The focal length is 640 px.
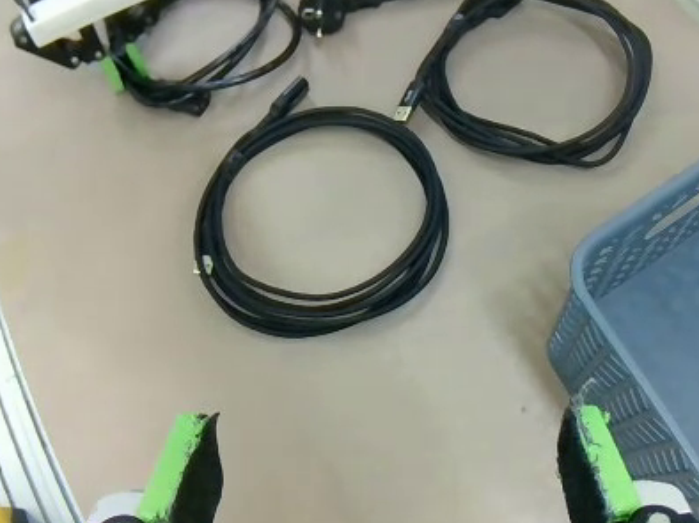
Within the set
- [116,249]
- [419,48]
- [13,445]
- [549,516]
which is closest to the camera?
[549,516]

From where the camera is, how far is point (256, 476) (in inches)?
14.61

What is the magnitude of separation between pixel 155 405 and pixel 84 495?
79mm

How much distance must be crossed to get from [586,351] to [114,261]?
12.40 inches

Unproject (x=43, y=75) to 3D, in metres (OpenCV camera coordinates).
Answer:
(-0.273, -0.161, 0.509)

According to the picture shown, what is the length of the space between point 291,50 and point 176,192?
0.14 meters

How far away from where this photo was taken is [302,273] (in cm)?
41.4

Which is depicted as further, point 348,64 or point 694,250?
point 348,64

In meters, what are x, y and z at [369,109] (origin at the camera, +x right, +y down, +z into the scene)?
(0.014, -0.111, 0.458)

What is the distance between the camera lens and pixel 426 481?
0.36 m

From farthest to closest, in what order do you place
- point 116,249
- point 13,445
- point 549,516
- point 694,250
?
point 13,445, point 116,249, point 694,250, point 549,516

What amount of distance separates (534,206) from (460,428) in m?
0.15

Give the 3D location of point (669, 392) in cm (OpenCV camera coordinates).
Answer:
(19.7, 8.3, 35.9)

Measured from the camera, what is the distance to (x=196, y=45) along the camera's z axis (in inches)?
19.74

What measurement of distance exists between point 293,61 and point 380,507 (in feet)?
1.08

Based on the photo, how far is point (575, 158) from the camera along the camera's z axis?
416 millimetres

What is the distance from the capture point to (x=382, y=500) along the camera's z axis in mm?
358

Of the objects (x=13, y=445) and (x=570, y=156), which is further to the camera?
(x=13, y=445)

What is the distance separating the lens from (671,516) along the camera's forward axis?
8.9cm

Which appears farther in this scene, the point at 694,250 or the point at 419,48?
the point at 419,48

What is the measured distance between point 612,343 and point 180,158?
329 mm

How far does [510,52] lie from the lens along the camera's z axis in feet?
1.53

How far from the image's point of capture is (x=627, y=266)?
350mm
